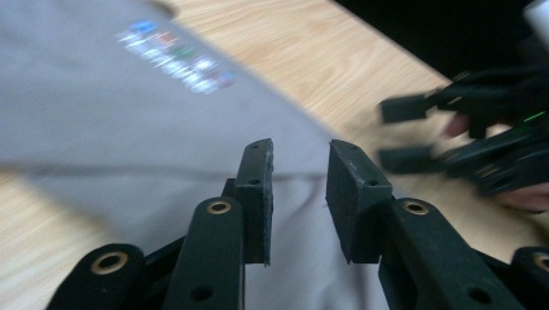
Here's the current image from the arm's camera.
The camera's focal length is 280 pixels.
Where along the depth axis is pixel (482, 109), counting from the camera?
=> 20.7 cm.
How far off is the grey cloth at (131, 109) from whoever took this picture?
=> 21.1 cm.
Which of these two is further from the camera: pixel (343, 142), pixel (124, 165)?
=> Pixel (124, 165).
Along the viewing direction, how far away is pixel (255, 18)?
=> 33.1 cm.
What distance is pixel (416, 186) from the camera at?
=> 23.9 cm.
closer to camera: pixel (40, 124) or pixel (9, 181)?
=> Pixel (9, 181).
